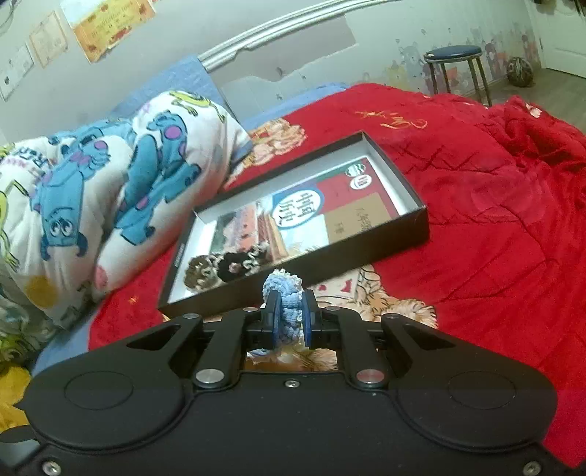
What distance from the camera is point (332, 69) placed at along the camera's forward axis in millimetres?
1128

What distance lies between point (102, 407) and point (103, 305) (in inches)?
19.95

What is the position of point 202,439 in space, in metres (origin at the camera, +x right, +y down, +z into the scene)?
(-0.016, 0.037, 0.036)

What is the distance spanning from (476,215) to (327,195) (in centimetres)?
19.4

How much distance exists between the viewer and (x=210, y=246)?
1.318 feet

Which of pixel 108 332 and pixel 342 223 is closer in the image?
pixel 342 223

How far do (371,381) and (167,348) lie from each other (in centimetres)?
5.4

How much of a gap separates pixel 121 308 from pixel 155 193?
8.51 inches

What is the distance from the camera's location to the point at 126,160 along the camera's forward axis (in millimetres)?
477

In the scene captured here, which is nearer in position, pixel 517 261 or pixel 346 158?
pixel 517 261

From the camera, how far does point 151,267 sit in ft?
1.501

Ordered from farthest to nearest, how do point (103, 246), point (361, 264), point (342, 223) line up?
point (103, 246) > point (342, 223) > point (361, 264)

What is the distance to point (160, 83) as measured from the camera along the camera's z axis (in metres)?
0.968

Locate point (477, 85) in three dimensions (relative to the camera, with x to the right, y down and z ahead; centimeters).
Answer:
(79.3, -62.4, 84.5)

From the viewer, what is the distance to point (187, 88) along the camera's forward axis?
39.86 inches

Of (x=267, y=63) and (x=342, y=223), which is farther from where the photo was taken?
(x=267, y=63)

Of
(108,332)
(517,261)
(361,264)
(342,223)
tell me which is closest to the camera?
(517,261)

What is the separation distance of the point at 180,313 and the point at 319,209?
0.710 ft

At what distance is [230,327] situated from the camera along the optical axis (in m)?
0.082

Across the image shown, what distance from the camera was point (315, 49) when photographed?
106.3 cm

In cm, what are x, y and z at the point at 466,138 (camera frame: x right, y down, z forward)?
(22.5, -11.9, 28.6)

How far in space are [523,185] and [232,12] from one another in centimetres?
124.3

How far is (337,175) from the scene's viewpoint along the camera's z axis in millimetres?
383
